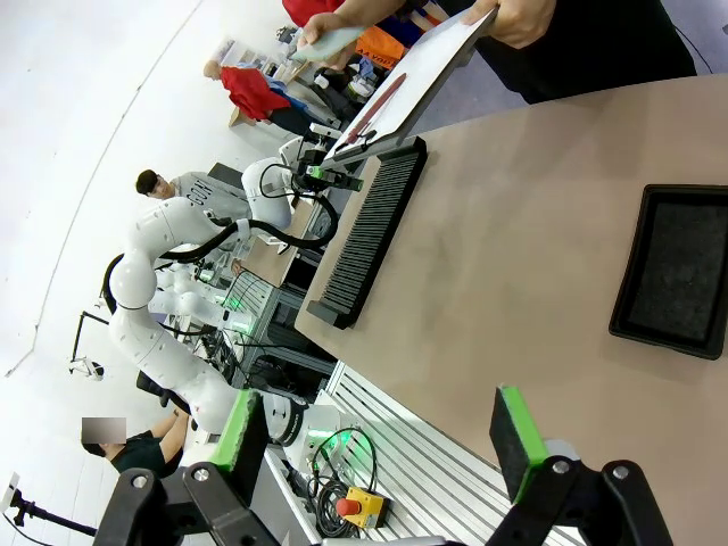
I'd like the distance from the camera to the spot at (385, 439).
89.2 cm.

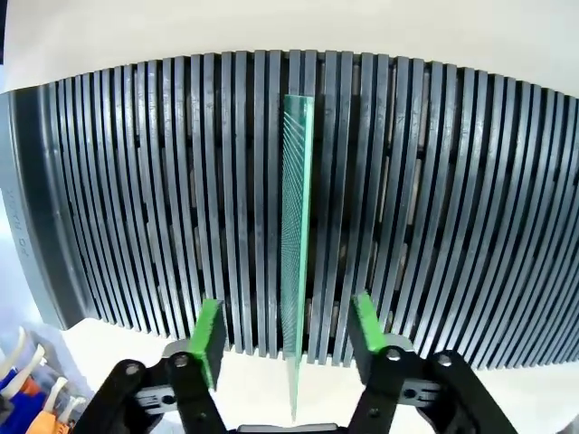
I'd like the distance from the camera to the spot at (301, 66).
13.4 cm.

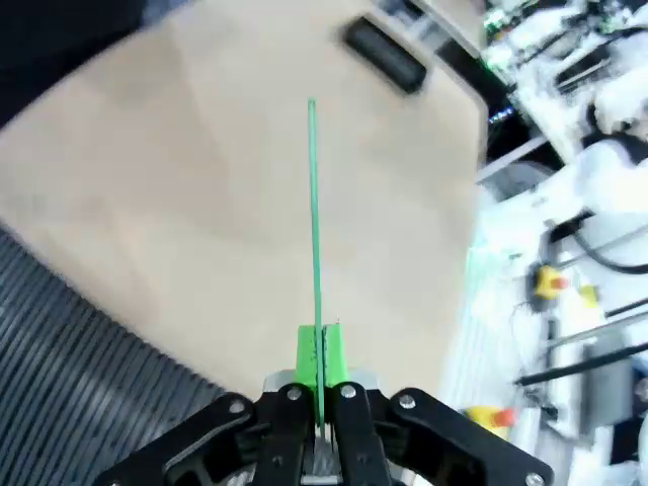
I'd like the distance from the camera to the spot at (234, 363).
31.3 cm.

